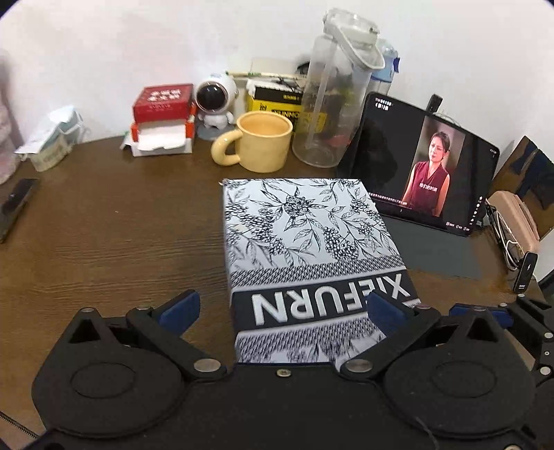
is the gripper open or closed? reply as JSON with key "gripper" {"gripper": "open"}
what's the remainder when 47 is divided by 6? The remainder is 5, since 6 times 7 is 42.
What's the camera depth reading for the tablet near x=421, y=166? Roughly 36.9 cm from the viewpoint.
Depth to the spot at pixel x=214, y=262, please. That's 29.7 cm.
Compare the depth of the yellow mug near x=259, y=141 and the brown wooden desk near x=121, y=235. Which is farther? Farther: the yellow mug
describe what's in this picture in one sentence A black gripper is over a brown wooden desk with a black and white floral-patterned item in the middle, and a yellow mug, a clear pitcher, a red and white box and a dark screen showing a woman behind it.
